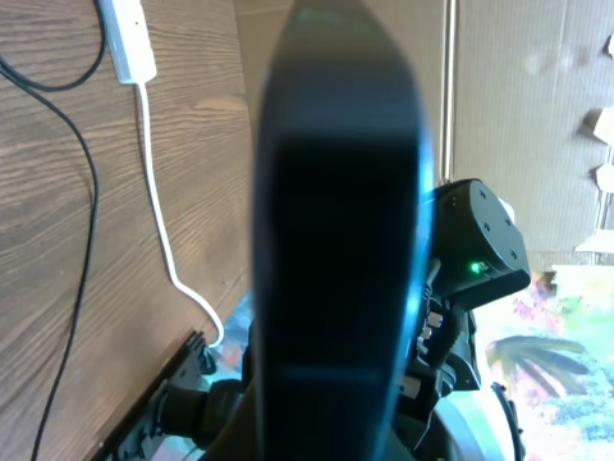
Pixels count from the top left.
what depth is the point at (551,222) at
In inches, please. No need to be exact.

Roughly 36 inches.

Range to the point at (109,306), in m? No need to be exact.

Roughly 0.51 metres.

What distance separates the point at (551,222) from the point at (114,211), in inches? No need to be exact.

Roughly 35 inches.

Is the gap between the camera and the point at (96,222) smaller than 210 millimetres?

No.

